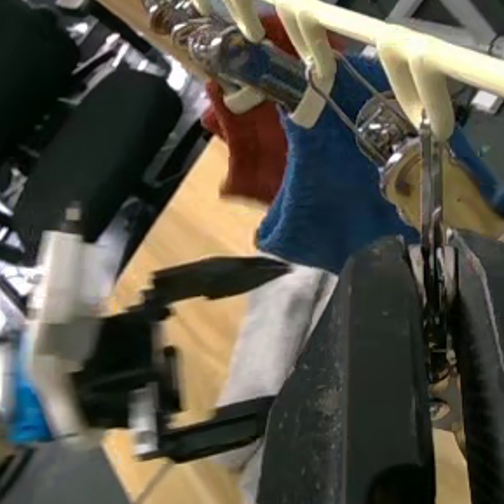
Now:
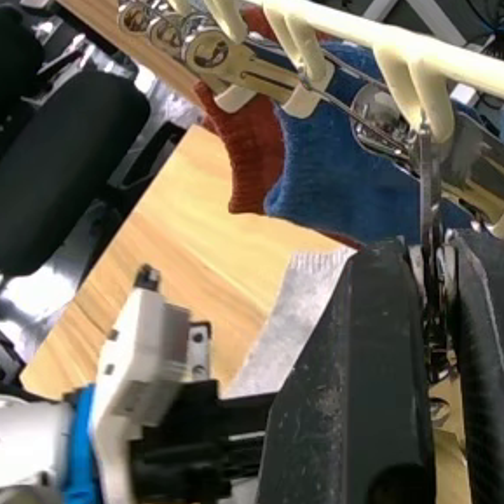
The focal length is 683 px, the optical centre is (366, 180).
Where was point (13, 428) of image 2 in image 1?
moved
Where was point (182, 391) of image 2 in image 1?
moved
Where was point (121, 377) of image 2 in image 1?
moved
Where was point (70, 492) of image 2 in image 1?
moved
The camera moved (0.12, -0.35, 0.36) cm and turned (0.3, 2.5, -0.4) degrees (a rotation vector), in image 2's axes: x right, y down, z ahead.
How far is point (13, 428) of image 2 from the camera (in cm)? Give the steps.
Match in image 1: it moved, so can't triangulate
Depth ≈ 30.5 cm
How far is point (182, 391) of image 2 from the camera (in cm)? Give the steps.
Match in image 1: it moved, so can't triangulate
Depth ≈ 29.9 cm
